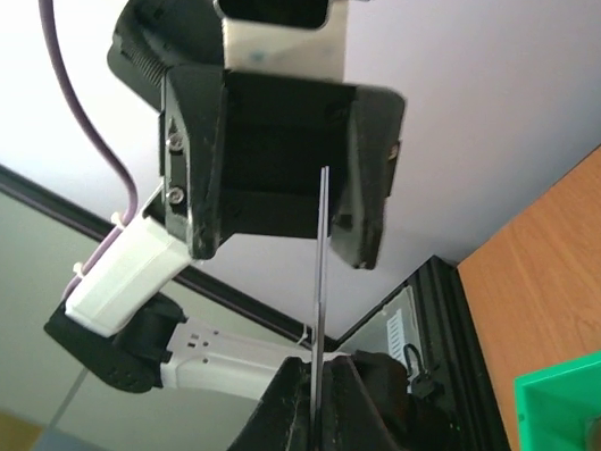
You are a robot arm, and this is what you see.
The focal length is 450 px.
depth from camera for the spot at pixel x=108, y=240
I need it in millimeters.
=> 394
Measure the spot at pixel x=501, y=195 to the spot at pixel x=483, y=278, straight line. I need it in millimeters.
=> 155
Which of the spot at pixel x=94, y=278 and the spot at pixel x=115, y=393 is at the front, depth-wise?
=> spot at pixel x=94, y=278
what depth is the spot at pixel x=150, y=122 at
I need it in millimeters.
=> 664
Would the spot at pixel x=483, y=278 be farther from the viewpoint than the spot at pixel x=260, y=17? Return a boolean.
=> True
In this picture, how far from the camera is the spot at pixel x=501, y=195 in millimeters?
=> 672
